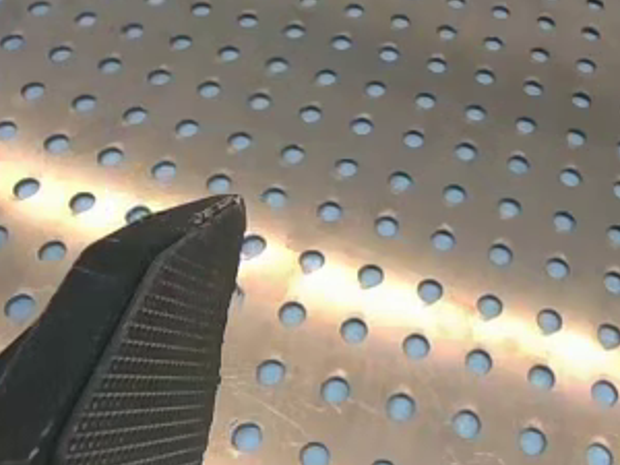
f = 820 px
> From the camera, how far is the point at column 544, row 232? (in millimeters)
241 mm
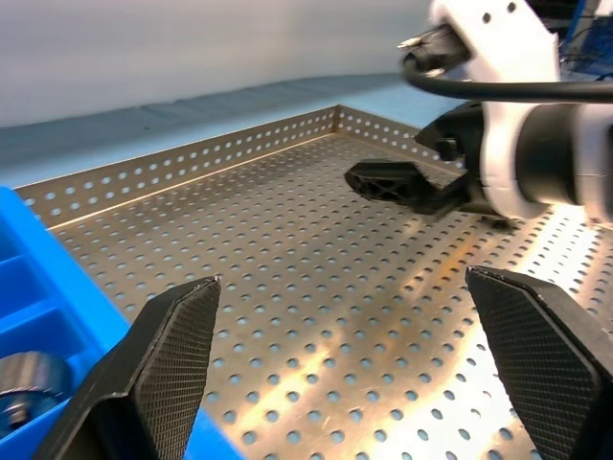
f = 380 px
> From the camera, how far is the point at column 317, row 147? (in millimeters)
509 mm
